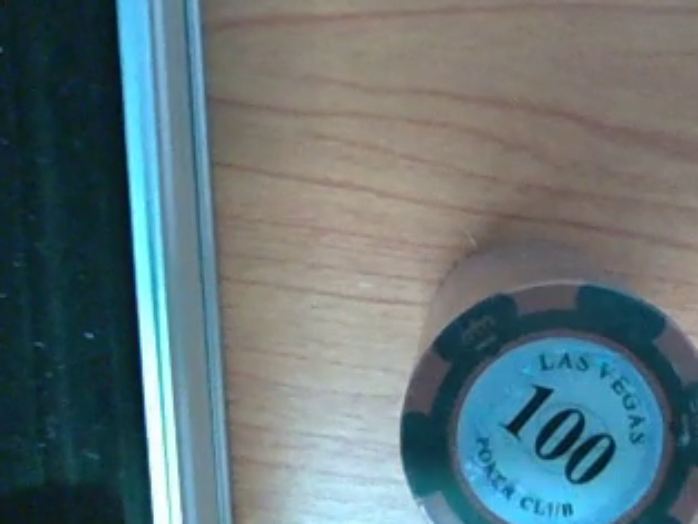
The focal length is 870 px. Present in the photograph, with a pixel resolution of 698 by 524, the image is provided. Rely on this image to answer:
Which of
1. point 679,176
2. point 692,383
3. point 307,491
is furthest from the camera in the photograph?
point 307,491

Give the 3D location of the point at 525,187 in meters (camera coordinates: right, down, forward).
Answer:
(0.035, -0.015, 0.168)

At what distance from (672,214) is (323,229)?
0.069 m

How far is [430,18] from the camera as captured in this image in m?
0.168

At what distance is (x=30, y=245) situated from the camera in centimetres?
17.9

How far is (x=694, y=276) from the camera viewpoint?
0.165 meters

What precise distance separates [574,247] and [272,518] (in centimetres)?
8.5

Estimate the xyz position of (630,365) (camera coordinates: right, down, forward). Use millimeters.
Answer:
(34, 13, 102)

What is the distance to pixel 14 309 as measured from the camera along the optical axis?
7.09 inches

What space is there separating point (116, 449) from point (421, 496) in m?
0.092

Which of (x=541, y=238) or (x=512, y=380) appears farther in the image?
(x=541, y=238)

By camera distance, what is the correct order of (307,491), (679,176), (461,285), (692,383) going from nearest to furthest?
(692,383) < (461,285) < (679,176) < (307,491)

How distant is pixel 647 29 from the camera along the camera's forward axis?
161mm

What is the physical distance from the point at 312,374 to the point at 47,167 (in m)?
0.065

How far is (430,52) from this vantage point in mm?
169

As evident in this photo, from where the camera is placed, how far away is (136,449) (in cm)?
18.1

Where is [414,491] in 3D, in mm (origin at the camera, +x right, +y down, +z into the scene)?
(8, 29, 108)

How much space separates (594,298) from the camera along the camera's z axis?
0.102 metres

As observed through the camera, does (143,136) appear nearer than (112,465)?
Yes

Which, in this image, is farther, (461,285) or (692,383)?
(461,285)

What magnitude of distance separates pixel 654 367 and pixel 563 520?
2.3 cm

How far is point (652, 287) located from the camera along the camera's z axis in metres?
0.166

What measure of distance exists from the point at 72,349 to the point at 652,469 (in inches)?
4.73
